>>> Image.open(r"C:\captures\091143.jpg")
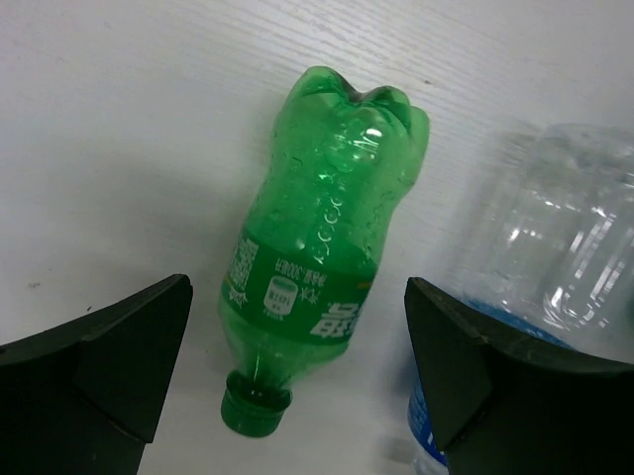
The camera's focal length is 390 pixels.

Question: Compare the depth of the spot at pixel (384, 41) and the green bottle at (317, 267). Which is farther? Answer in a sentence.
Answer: I think the spot at pixel (384, 41).

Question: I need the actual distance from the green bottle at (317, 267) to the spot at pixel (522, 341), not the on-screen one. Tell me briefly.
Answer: Estimated: 7.0 cm.

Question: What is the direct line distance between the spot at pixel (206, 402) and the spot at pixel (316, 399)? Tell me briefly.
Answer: About 6.2 cm, straight-line.

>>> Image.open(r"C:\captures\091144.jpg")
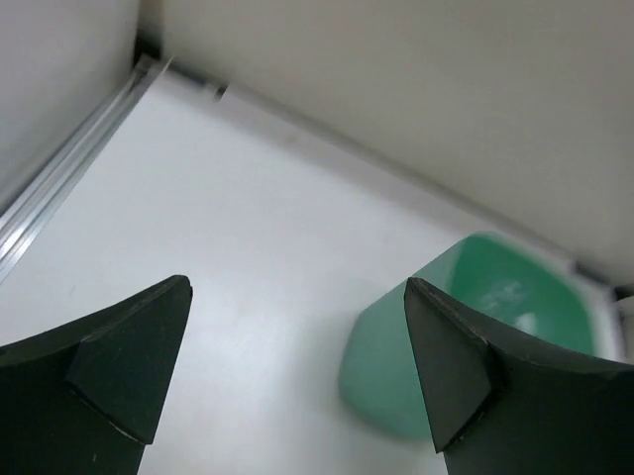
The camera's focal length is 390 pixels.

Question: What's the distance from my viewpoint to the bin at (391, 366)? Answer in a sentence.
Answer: The camera is 44.5 cm from the bin at (391, 366).

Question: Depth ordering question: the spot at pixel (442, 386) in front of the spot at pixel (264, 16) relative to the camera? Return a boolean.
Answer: True

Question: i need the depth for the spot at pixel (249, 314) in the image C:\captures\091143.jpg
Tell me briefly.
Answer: Somewhere near 14.7 cm.

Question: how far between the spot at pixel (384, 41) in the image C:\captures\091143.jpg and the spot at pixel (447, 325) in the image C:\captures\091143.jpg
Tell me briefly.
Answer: About 13.3 cm, straight-line.

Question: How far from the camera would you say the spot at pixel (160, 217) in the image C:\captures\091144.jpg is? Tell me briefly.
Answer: About 58.5 cm.

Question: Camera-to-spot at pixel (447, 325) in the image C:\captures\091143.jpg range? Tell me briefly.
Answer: About 10.3 cm from the camera.

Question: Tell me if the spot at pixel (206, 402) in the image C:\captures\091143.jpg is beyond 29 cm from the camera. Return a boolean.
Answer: False

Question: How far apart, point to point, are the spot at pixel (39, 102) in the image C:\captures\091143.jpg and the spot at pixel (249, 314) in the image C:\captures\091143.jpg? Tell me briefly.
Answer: Roughly 13.2 cm.

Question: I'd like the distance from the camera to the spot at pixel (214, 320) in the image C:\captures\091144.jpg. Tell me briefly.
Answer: About 54.9 cm.

